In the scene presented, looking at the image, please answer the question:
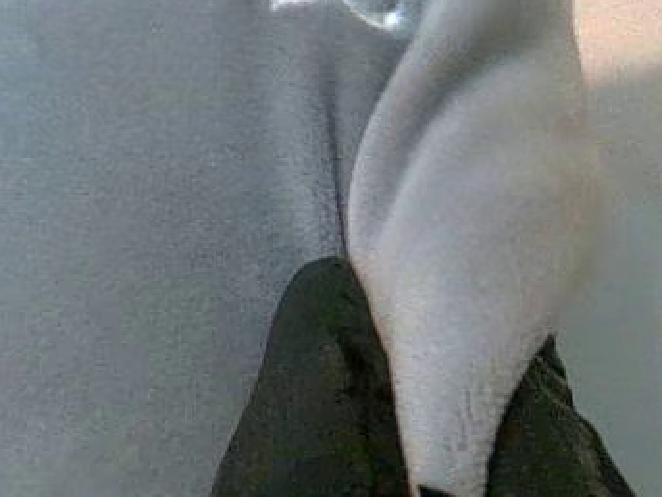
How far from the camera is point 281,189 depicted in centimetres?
10.6

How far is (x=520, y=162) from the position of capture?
3.46 inches

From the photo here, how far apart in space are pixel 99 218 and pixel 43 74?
2.6cm

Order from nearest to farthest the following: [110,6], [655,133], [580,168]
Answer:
[580,168] < [110,6] < [655,133]

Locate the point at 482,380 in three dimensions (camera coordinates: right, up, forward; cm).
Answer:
(1.3, -1.1, 6.8)

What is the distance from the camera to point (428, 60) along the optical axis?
0.101m

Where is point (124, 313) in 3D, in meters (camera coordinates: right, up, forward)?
(-0.027, -0.009, 0.103)

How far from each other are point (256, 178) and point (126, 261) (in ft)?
0.068

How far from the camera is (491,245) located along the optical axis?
0.255 feet

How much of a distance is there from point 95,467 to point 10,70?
61 mm

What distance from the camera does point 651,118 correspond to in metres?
0.336

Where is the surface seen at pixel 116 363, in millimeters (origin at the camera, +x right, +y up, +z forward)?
(-28, -15, 101)

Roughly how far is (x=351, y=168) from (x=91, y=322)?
0.130ft

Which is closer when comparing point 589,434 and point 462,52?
point 589,434

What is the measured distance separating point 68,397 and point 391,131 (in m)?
0.053

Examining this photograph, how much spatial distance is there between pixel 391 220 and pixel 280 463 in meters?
0.035

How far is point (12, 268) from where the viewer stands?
108 mm

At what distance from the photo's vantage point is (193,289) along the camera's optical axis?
0.103 meters

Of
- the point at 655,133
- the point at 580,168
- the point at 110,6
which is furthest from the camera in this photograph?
the point at 655,133

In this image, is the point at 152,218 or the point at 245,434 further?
the point at 152,218

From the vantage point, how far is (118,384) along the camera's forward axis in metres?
0.100

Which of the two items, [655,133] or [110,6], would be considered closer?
[110,6]

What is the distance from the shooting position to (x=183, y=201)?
108 mm
